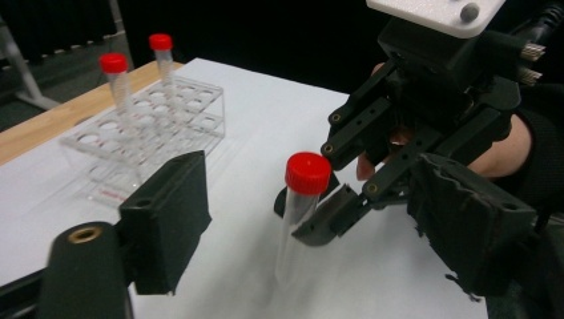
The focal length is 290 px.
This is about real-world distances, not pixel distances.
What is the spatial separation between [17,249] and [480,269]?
332mm

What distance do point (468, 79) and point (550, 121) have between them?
116mm

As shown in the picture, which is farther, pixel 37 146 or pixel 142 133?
pixel 37 146

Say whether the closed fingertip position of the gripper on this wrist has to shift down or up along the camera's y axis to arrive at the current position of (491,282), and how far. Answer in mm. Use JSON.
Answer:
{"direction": "down", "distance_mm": 21}

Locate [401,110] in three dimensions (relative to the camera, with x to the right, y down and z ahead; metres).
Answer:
(0.072, -0.030, 0.174)

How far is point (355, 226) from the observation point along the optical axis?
0.964 feet

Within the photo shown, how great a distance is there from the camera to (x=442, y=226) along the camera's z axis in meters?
0.080

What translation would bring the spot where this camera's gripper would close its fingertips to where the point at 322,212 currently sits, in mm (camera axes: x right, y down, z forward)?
(11, 20, 37)

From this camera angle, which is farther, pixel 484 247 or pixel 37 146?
pixel 37 146

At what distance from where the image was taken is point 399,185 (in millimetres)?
146

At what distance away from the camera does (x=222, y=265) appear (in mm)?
251

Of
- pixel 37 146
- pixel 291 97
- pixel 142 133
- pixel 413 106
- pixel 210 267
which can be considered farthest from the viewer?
pixel 291 97

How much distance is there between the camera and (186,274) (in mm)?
243

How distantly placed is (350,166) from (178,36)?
1351mm

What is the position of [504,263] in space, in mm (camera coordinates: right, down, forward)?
(50, 24, 65)

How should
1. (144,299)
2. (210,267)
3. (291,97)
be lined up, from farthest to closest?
(291,97)
(210,267)
(144,299)

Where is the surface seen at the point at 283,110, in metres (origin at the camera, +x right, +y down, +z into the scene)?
(0.003, -0.077, 0.456)

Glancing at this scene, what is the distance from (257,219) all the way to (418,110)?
7.37 inches

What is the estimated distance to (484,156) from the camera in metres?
0.169

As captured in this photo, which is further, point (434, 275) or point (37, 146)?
point (37, 146)

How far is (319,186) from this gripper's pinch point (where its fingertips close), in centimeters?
2.6

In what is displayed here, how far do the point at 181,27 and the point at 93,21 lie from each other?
48.95 inches

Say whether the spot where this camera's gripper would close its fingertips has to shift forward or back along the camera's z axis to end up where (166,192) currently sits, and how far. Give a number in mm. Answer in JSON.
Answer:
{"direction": "back", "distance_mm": 34}

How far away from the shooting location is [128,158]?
241mm

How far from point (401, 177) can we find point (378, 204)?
0.018 m

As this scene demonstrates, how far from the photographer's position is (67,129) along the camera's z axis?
41.1 cm

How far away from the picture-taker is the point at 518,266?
0.064 m
